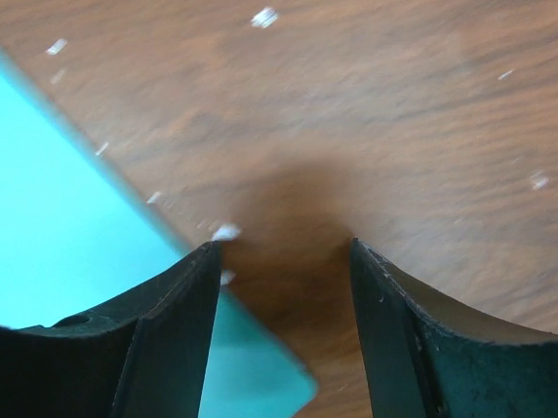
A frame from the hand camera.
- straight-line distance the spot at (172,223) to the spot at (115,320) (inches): 3.2
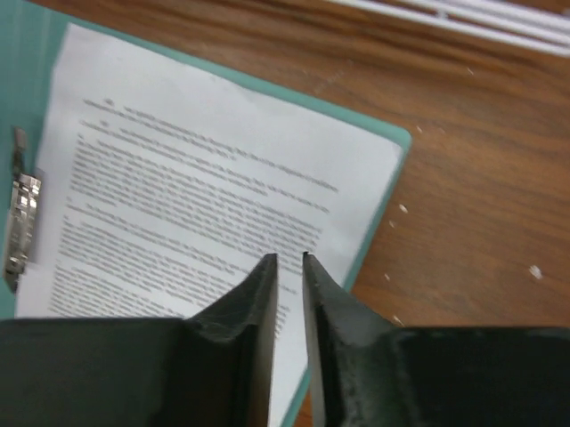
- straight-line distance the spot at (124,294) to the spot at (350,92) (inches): 7.9
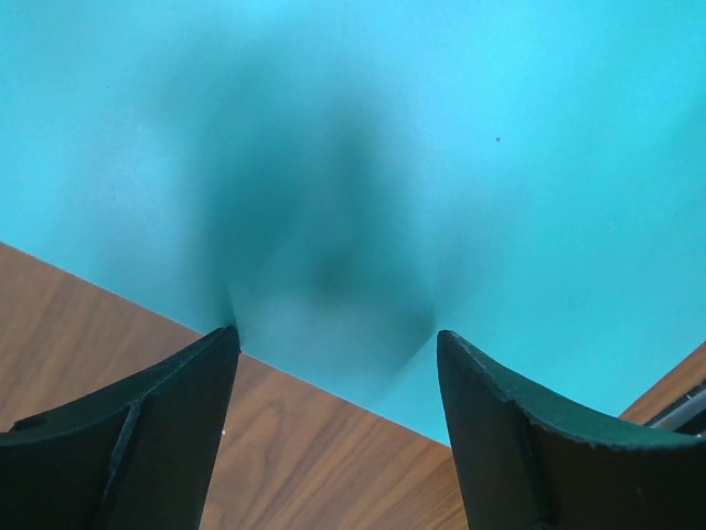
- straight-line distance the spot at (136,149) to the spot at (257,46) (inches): 1.9
